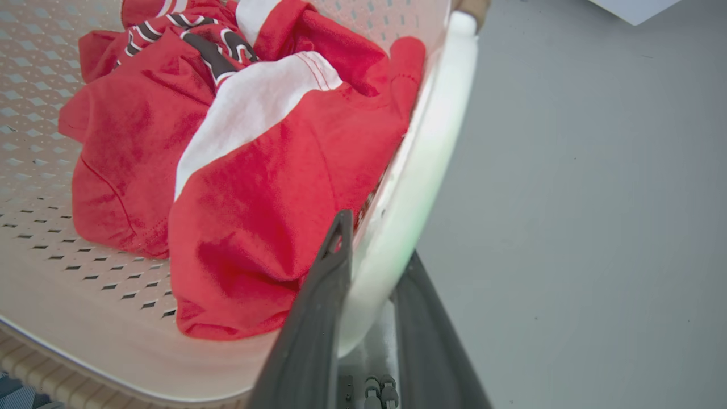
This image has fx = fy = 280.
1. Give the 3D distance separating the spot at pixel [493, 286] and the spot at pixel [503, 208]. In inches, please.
3.7
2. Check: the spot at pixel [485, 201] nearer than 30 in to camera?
Yes.
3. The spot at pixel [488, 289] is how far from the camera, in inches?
13.2
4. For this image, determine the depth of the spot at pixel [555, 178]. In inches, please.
13.2
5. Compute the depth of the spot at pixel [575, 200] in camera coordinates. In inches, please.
13.1
